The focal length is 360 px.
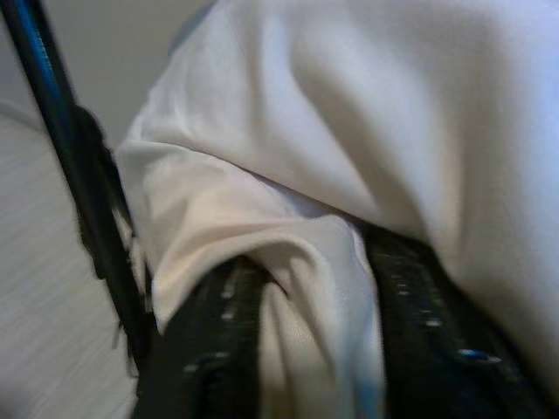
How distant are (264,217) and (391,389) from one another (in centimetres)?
4.3

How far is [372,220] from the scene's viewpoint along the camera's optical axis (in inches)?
2.97

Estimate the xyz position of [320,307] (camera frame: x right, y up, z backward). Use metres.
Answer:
(0.007, -0.018, -0.064)

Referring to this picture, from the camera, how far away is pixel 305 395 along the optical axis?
0.210 ft

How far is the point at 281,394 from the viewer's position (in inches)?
2.57

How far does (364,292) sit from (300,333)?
0.047 ft

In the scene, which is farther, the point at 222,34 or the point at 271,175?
the point at 222,34

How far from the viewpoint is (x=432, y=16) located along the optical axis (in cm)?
6.4

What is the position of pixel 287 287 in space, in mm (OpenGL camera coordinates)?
(1, -16, -72)

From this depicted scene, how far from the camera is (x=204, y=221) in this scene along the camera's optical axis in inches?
3.50

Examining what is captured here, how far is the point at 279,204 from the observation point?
0.088 m

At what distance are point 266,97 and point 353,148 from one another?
3.0cm

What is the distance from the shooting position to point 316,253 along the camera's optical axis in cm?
6.7

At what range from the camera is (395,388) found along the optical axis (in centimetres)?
6.1

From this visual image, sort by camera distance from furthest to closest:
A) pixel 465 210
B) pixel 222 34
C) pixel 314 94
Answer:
pixel 222 34, pixel 314 94, pixel 465 210

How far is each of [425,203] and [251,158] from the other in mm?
48

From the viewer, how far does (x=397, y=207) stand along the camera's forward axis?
7.0 cm

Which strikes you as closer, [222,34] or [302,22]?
[302,22]

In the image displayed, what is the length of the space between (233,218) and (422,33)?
0.182 feet

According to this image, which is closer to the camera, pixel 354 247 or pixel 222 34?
pixel 354 247

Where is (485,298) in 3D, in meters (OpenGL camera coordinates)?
(0.035, -0.015, -0.061)

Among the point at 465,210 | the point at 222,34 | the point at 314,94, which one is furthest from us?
the point at 222,34

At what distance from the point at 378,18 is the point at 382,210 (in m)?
0.039
